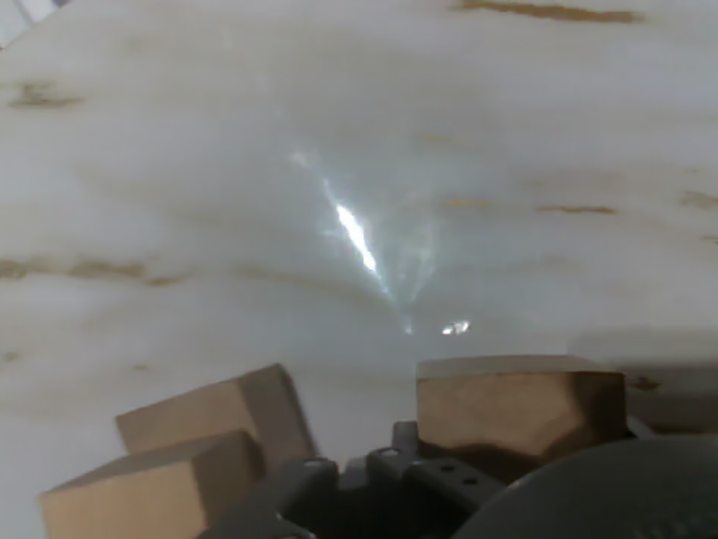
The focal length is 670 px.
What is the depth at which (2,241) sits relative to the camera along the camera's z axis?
373mm

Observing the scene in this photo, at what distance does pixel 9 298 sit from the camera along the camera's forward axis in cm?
37.2

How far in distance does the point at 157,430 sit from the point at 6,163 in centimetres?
17.9

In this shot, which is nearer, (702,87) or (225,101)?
(702,87)

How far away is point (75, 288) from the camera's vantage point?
36.6 cm

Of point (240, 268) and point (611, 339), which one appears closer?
point (611, 339)

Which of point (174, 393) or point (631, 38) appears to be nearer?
point (631, 38)

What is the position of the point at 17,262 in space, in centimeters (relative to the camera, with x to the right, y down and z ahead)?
(-18.1, -0.4, 37.1)

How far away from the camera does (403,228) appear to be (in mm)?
338

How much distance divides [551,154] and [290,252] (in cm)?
13.9

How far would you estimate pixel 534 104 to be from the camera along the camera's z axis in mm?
328

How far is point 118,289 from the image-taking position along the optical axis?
1.188ft

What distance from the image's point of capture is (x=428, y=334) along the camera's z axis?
0.336 metres

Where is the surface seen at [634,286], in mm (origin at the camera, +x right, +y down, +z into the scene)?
(133, 8, 320)

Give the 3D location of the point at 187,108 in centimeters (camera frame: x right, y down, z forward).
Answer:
(-8.8, -8.3, 35.7)

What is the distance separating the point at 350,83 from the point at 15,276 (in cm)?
20.5

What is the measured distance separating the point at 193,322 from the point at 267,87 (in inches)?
4.98

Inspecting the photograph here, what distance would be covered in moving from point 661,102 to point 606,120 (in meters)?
0.027

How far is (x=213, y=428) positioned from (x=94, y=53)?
21.1 centimetres

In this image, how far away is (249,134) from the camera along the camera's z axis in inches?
13.85

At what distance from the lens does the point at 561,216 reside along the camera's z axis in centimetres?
32.6
